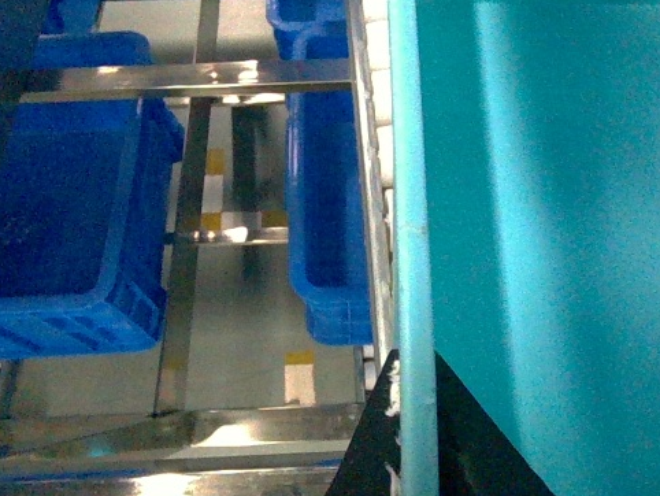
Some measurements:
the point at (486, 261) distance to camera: 168 millimeters
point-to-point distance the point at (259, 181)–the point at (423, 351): 848 millimeters
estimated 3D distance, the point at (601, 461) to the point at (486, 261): 65 millimeters
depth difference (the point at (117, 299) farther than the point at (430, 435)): 433 millimeters
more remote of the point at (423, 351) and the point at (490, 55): the point at (490, 55)
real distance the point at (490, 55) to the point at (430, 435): 151 millimeters
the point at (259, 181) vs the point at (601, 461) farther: the point at (259, 181)
